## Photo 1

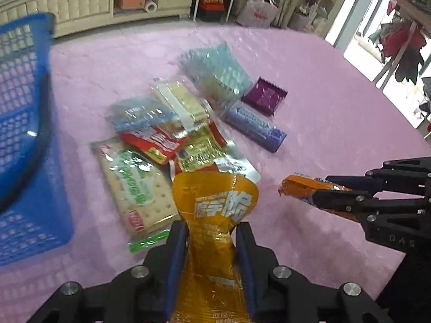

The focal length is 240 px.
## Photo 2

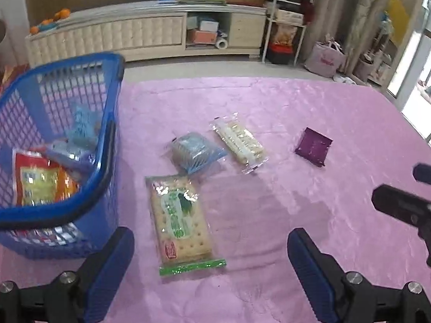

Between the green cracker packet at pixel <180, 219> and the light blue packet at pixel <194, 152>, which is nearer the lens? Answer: The green cracker packet.
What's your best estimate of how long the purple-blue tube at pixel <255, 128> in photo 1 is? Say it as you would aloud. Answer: Three inches.
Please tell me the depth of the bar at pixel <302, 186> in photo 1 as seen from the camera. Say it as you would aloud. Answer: Eight inches.
